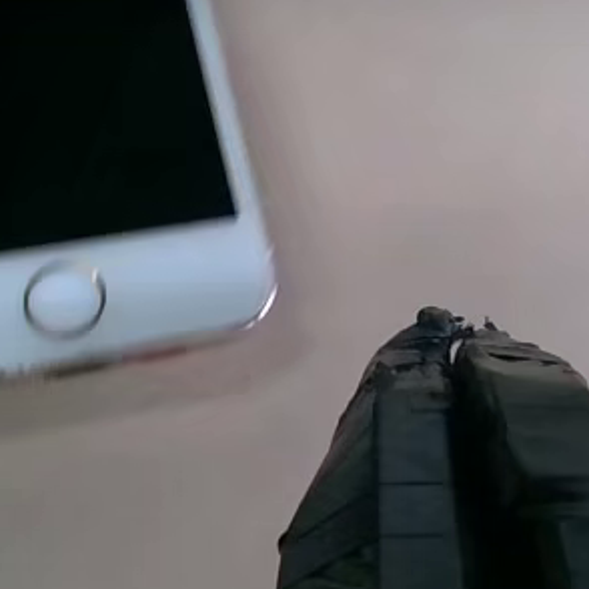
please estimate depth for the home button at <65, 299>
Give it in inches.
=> About 4.2 in.
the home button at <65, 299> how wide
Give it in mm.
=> About 10 mm.
